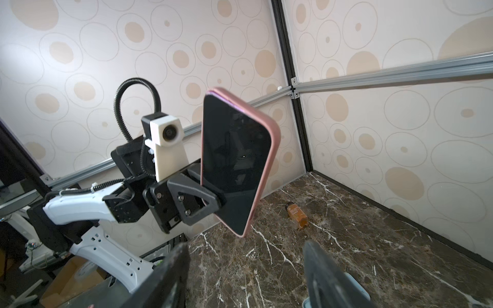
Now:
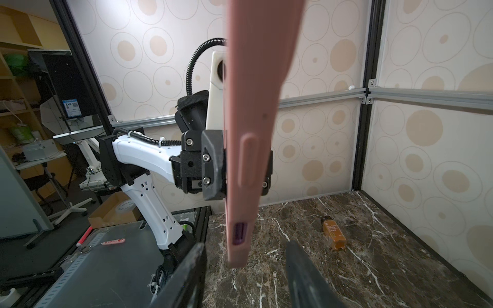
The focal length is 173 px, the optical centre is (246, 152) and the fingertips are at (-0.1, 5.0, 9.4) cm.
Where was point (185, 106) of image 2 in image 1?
[125, 153]
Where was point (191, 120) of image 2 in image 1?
[131, 162]
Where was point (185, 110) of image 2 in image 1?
[125, 155]
